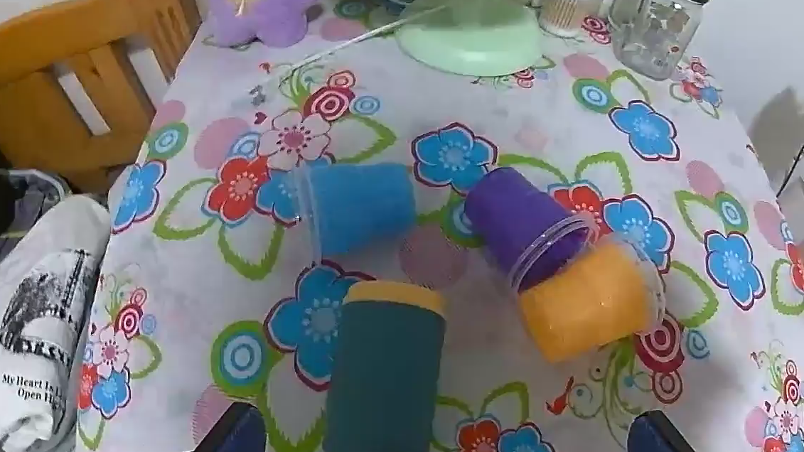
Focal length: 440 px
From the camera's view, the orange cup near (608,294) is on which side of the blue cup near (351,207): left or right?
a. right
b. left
a.
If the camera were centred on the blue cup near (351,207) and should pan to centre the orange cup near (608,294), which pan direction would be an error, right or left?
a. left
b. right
a.
